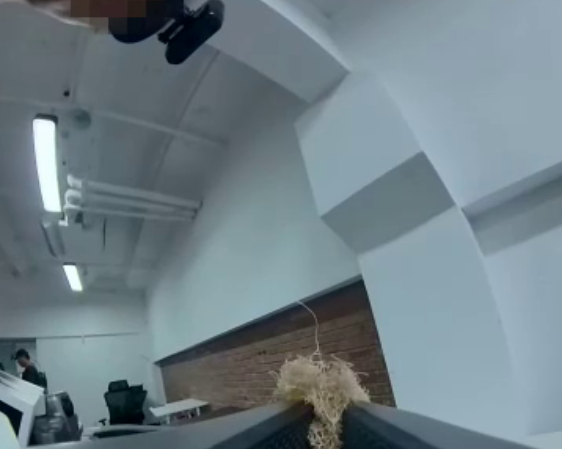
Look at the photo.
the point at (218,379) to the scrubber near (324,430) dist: 234 centimeters
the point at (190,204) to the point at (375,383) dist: 226 centimeters
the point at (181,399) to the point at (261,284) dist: 285 centimeters
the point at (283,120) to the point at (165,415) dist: 277 centimeters
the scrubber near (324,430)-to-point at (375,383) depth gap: 74 centimeters
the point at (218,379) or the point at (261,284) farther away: The point at (218,379)
